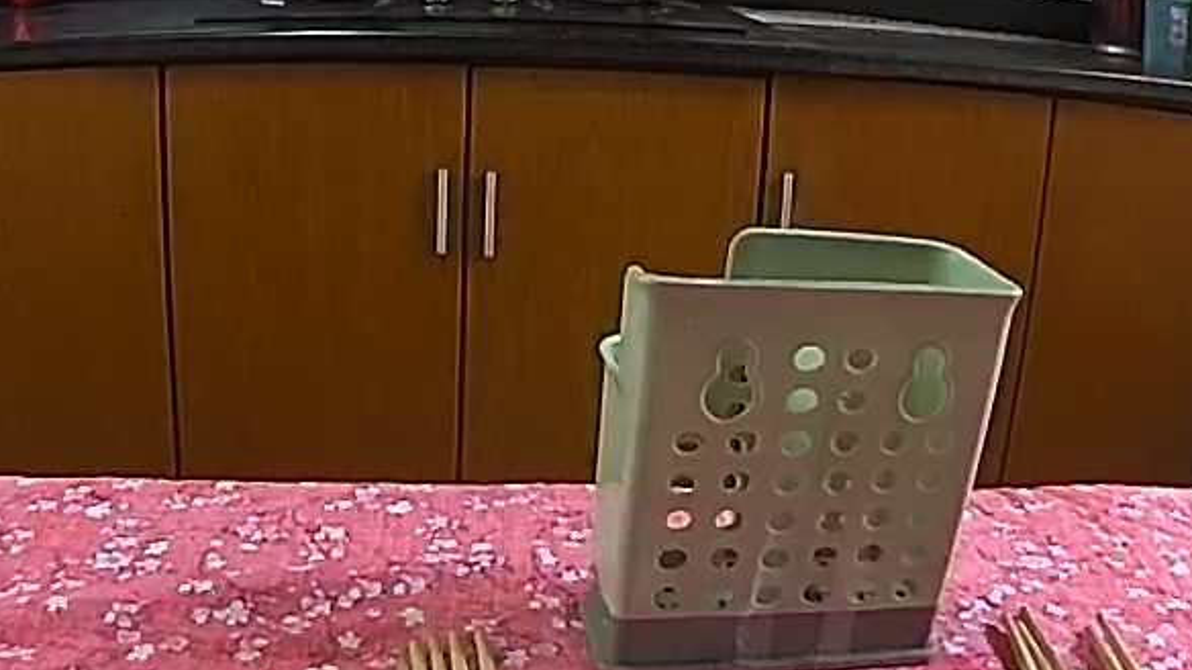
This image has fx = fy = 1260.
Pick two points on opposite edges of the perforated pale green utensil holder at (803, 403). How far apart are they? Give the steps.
Real span ≈ 15.0 cm
Edge pixels: (786, 668), (817, 232)
Span in pixels = √((817 - 786)² + (668 - 232)²) = 437 px
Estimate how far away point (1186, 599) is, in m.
0.454
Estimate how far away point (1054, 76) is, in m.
1.433
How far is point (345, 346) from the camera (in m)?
1.565
